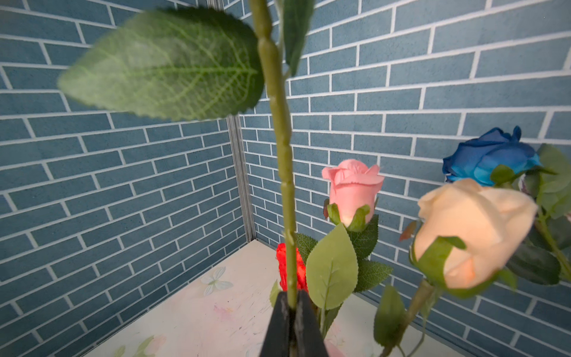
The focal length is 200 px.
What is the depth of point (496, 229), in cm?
9.7
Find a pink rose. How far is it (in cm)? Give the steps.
Position in the image: (355, 180)
Edges: (330, 198), (382, 184)
Span in pixels = sqrt((382 - 330)^2 + (198 - 184)^2) = 54 px
Physical span ≈ 4.5 cm
Distance = focal length * physical span / span in pixels = 200 * 4.5 / 54 = 16.7 cm
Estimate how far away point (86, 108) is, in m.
0.444
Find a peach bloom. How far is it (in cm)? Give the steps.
Position in the image: (488, 216)
Edges: (456, 288), (482, 187)
Span in pixels = sqrt((482 - 456)^2 + (288 - 187)^2) = 104 px
Physical span ≈ 5.1 cm
Distance = focal length * physical span / span in pixels = 200 * 5.1 / 104 = 9.8 cm
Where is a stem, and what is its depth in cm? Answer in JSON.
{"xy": [425, 291], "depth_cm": 12.0}
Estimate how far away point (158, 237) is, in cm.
60.9
